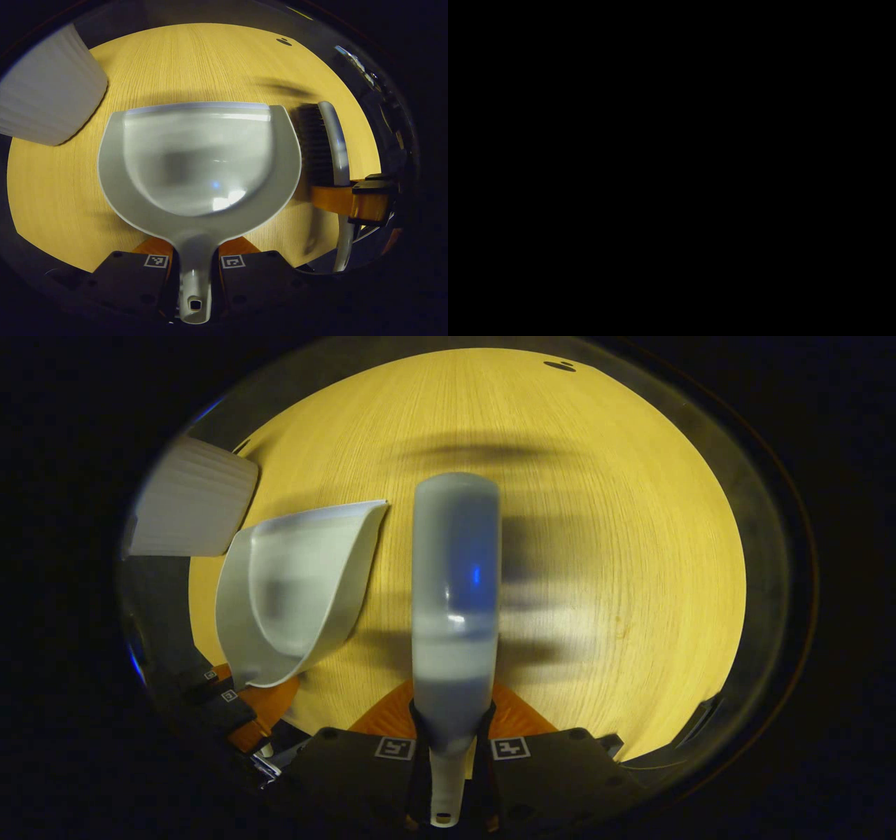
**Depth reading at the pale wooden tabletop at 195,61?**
6.6 inches

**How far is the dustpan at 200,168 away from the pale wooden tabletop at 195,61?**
7.3 inches

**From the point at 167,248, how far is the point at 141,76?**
9.2 inches

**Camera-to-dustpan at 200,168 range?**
5.7 inches

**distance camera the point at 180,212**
5.4 inches

